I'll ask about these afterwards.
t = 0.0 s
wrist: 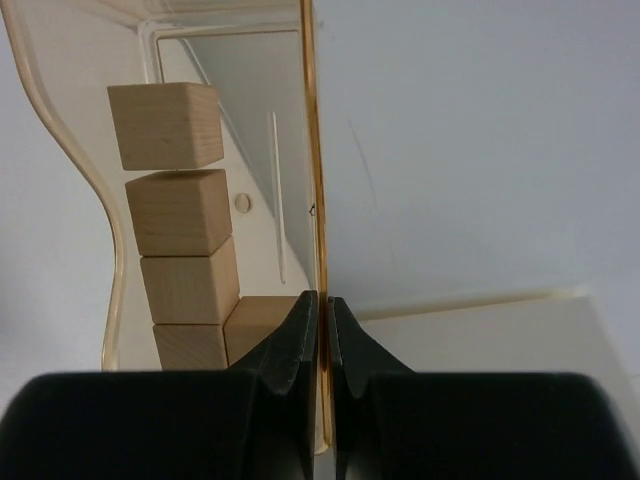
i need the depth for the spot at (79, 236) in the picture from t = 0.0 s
The spot at (79, 236) in the picture from t = 0.0 s sits about 25.4cm away.
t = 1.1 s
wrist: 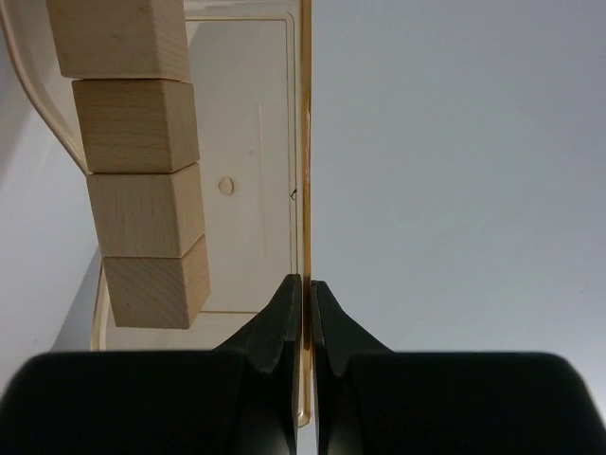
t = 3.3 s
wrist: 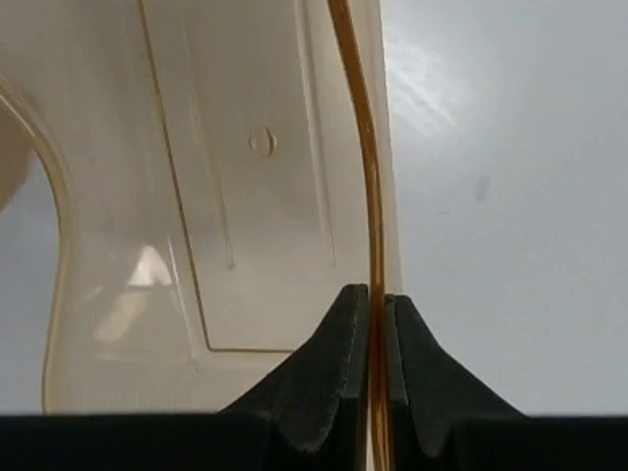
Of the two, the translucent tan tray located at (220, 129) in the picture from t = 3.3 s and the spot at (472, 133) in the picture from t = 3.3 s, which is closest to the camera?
The closer one is the translucent tan tray located at (220, 129) in the picture from t = 3.3 s.
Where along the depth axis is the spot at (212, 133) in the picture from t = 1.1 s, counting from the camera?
The camera is 17.2cm from the spot at (212, 133) in the picture from t = 1.1 s.
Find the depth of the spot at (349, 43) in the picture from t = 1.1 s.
It's about 50.8cm away.
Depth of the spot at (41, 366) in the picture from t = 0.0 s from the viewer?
It's 21.6cm away.
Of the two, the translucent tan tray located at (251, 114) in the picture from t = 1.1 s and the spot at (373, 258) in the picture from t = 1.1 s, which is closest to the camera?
I'd say the translucent tan tray located at (251, 114) in the picture from t = 1.1 s.
